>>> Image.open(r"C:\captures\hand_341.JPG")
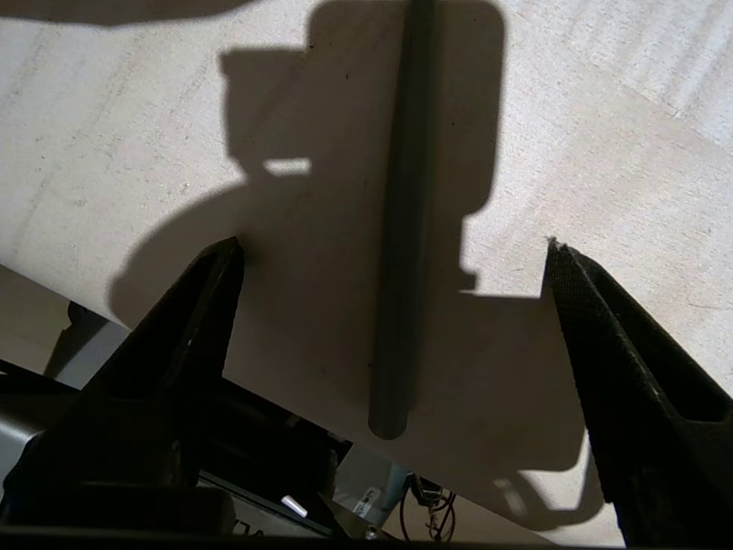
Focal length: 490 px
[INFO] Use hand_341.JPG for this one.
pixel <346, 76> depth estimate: 11.0cm
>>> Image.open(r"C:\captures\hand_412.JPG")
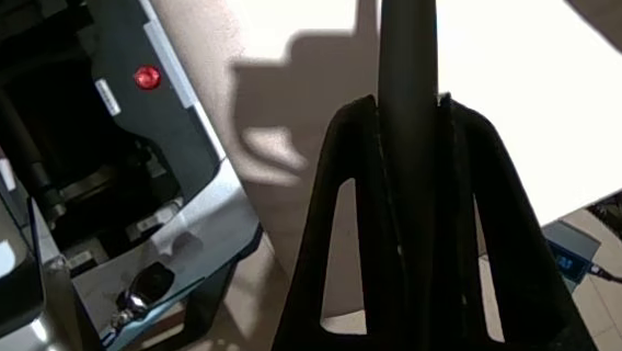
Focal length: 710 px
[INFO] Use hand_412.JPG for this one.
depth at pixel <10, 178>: 47.3cm
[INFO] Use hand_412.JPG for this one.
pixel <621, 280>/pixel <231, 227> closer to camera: pixel <231, 227>
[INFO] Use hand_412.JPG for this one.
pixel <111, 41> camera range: 84.1cm
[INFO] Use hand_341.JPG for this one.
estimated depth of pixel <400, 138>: 11.4cm
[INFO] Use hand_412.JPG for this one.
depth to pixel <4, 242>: 45.6cm
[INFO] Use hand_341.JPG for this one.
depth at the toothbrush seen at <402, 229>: 12.1cm
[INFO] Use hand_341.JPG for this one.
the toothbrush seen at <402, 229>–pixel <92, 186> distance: 7.7cm
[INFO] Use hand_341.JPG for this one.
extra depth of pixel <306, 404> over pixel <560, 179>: 2.6cm
